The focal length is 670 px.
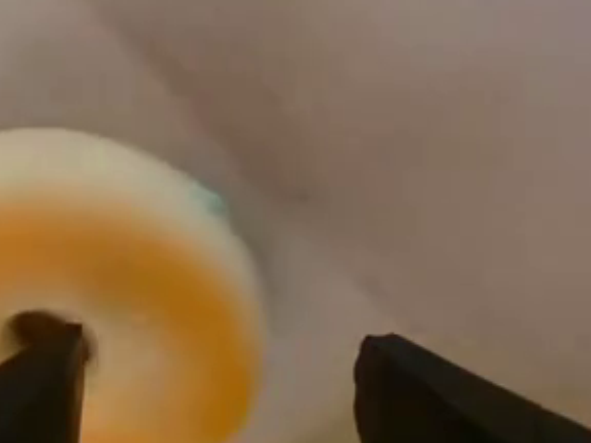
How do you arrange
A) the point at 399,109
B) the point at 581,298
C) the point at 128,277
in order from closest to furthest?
the point at 128,277, the point at 399,109, the point at 581,298

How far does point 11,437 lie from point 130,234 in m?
0.050

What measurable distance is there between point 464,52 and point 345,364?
0.236 feet

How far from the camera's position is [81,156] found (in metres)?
0.116

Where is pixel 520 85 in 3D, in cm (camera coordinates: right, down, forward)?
(4.2, -2.6, 14.1)

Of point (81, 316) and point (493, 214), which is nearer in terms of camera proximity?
point (81, 316)

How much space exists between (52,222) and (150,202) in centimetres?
1.7

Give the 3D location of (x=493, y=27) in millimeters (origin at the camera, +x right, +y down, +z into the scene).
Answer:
(36, -36, 136)

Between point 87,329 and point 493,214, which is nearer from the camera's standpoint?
point 87,329

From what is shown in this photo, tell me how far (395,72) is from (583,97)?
37mm

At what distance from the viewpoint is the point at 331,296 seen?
0.500 ft

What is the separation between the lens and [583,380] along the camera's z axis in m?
0.168

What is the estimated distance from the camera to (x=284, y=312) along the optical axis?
0.500ft

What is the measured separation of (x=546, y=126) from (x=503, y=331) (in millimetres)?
46

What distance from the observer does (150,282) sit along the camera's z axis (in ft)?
0.378

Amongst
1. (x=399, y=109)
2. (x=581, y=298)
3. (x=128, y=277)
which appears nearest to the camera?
(x=128, y=277)

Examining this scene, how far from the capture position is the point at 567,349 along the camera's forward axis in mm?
164

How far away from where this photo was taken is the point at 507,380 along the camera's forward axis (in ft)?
0.543

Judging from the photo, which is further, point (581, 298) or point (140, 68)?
point (581, 298)

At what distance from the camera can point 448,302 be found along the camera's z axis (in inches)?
6.15

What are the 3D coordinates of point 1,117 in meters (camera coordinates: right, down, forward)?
(-0.060, -0.021, 0.129)

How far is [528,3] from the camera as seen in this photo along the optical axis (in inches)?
5.33

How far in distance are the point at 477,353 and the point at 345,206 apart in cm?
4.8
